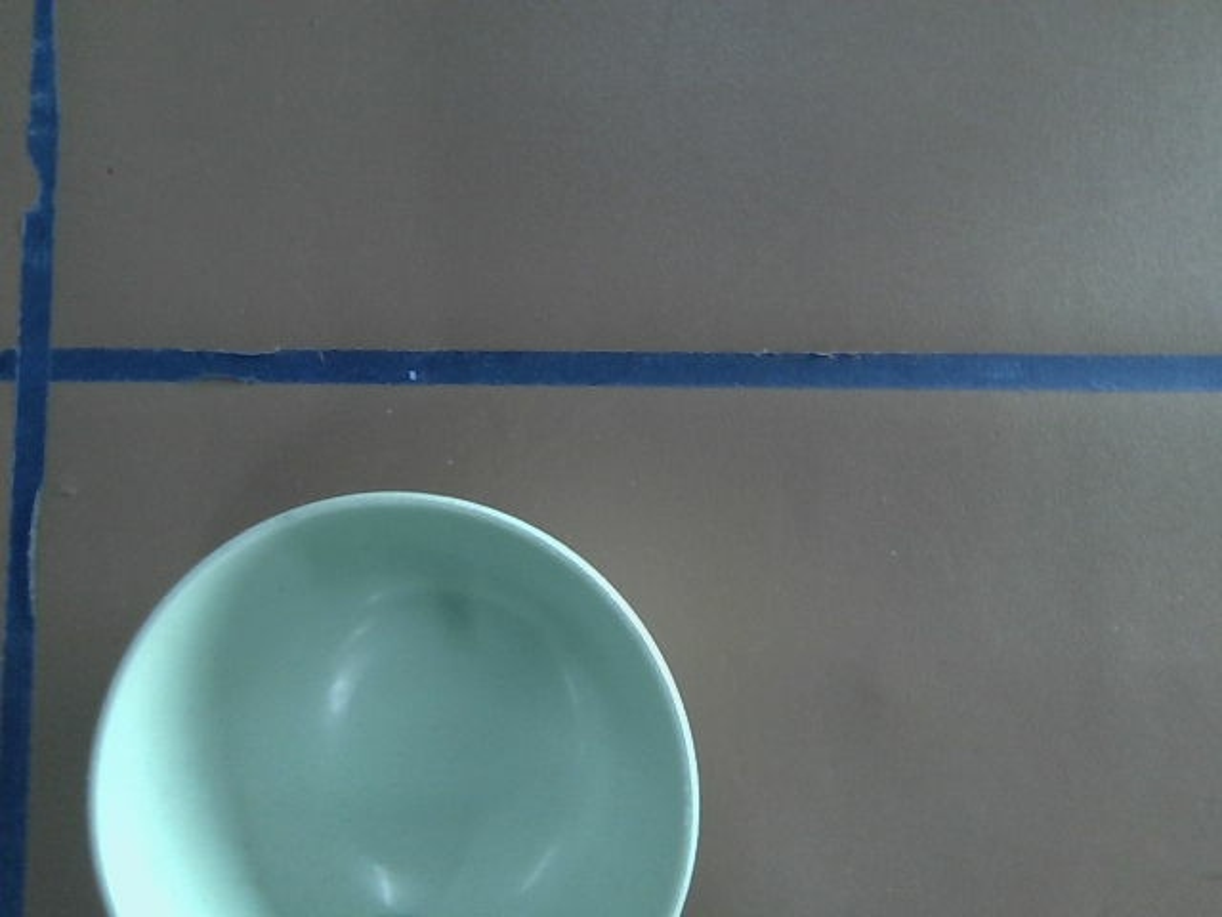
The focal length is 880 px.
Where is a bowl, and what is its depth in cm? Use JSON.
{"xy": [396, 707], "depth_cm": 24.5}
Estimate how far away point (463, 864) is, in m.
0.243
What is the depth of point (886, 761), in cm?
24.6
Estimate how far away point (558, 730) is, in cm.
24.4
